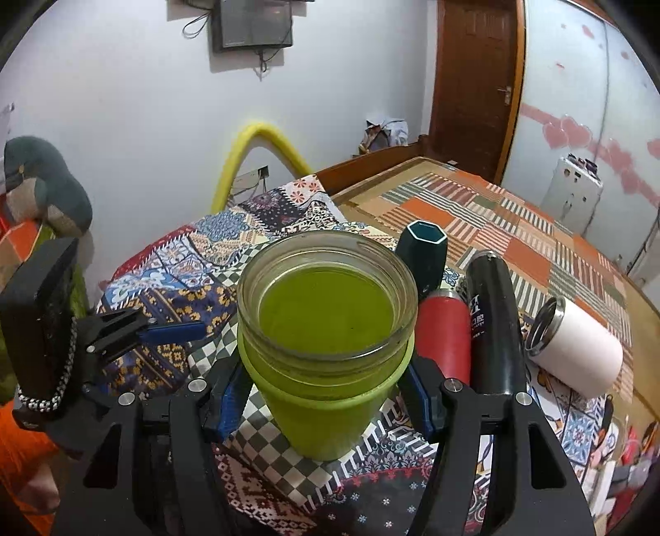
Prompt: Check whether the distance from the camera to pixel <299, 414> is below 2 inches. Answer yes or no.
Response: no

Prompt: For this image, determine the depth of pixel <334, 160>. (in inches)
Response: approx. 66.9 inches

Prompt: I'm trying to figure out if pixel <500, 151> or pixel <259, 237> is closer to the camera. Which?
Response: pixel <259, 237>

Prompt: Guess how far pixel <398, 263> is from the lens. (in inches)
Response: approx. 3.6 inches

Prompt: distance from camera to pixel <178, 186>? (in inches)
Response: approx. 39.4 inches

Prompt: Could you tell me how far apart pixel <178, 186> and pixel <259, 237> really are? (in inches)
Response: approx. 30.7 inches

